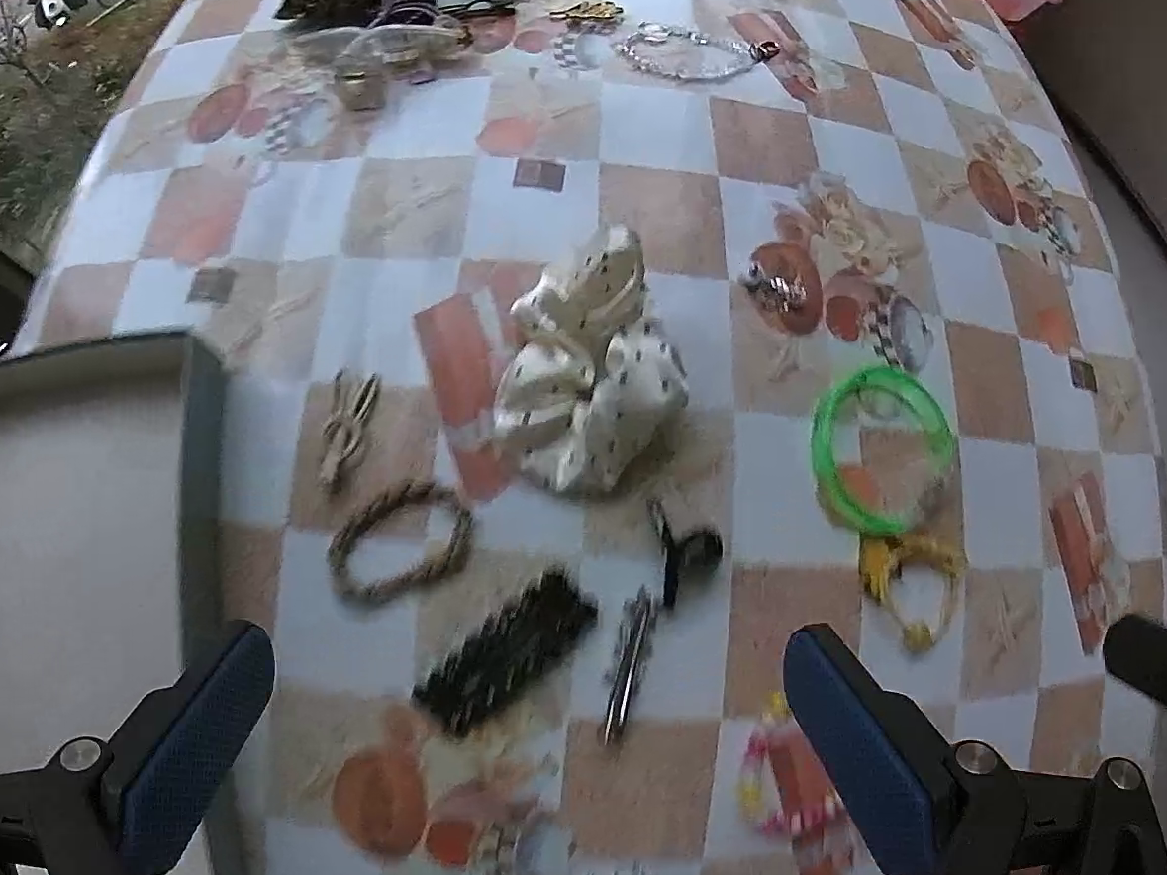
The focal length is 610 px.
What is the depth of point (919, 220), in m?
0.286
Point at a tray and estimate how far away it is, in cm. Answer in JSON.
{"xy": [64, 593], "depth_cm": 23.5}
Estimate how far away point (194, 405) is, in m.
0.229
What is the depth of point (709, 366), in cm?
26.5
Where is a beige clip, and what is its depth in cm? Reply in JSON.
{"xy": [350, 401], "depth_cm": 26.3}
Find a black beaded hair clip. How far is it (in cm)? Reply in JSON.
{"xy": [537, 629], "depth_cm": 23.4}
